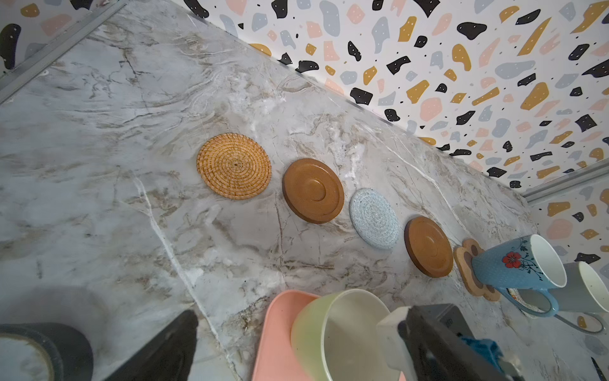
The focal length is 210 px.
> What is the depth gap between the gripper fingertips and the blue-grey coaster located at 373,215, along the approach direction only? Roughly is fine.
27 cm.
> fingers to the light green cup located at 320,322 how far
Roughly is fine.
11 cm.
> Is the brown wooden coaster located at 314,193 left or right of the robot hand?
Right.
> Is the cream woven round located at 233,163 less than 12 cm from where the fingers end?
No.
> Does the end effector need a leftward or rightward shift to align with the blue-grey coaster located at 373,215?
Right.
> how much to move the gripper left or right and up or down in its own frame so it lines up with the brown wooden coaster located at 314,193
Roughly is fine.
Right by 3 cm and down by 6 cm.
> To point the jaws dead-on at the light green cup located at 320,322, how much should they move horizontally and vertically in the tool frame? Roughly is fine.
Right by 2 cm and down by 8 cm.
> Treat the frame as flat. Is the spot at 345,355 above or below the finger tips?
Below.
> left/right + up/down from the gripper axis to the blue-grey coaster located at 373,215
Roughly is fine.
Right by 13 cm and down by 11 cm.
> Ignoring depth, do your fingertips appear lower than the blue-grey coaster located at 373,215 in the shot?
Yes.
